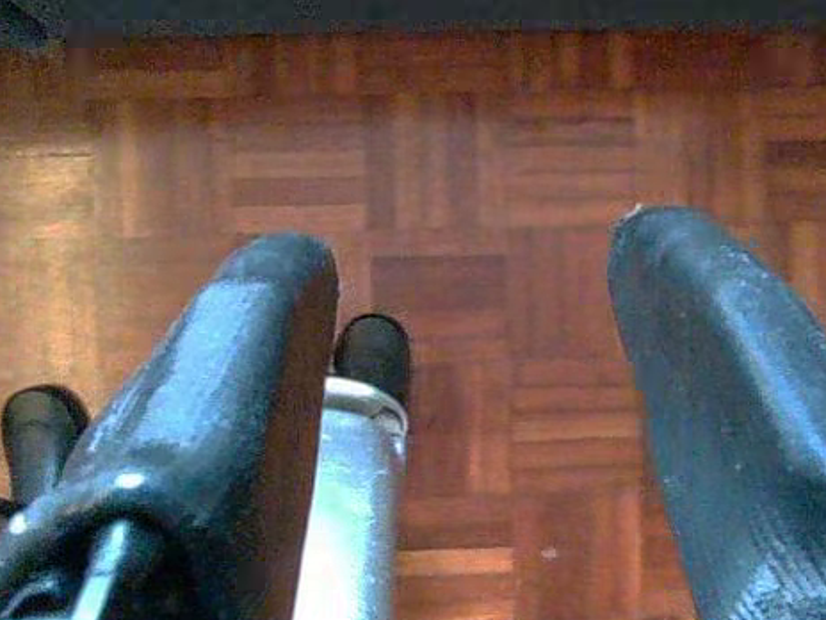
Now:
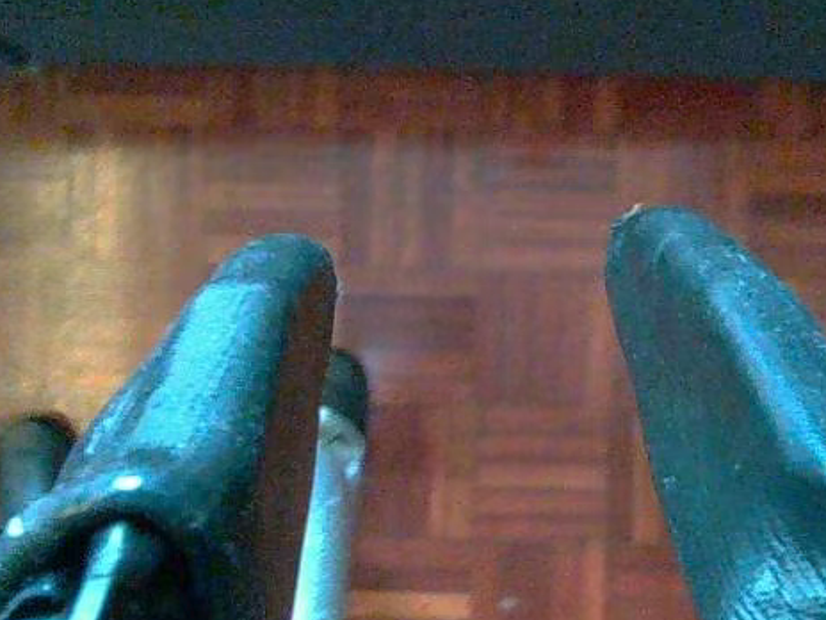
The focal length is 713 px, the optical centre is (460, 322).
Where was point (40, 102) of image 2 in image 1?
[58, 80]
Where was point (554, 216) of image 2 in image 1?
[576, 172]
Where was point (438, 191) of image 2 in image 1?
[462, 152]
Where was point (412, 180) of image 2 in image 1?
[435, 143]
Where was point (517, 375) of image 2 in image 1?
[548, 329]
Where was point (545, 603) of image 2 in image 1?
[586, 551]
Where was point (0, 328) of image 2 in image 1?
[29, 309]
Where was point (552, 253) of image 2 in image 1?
[576, 208]
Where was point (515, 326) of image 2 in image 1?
[543, 282]
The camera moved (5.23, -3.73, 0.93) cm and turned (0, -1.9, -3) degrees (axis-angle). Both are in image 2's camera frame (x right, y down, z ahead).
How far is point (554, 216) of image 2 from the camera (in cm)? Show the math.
Match in image 1: (576, 172)
Lens distortion: small
Without the rotation = (576, 172) rotated by (0, 1.9, 3) degrees = (608, 178)
Shift in x = 608 − 554 = 54 px
Pixels from centre = 608 − 460 = 148 px
Depth = (focal length × move right − pixels from centre × move ahead) ÷ shift = (713 × 5.23 − 148 × 0.93) ÷ 54 = (3728.99 − 137.64) ÷ 54 = 3591.35 ÷ 54 = 66.5 cm
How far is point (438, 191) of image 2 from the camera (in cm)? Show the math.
Match in image 1: (462, 152)
Lens distortion: small
Without the rotation = (462, 152) rotated by (0, 1.9, 3) degrees = (495, 153)
Shift in x = 495 − 438 = 57 px
Pixels from centre = 495 − 460 = 35 px
Depth = (focal length × move right − pixels from centre × move ahead) ÷ shift = (713 × 5.23 − 35 × 0.93) ÷ 57 = (3728.99 − 32.55) ÷ 57 = 3696.44 ÷ 57 = 64.8 cm
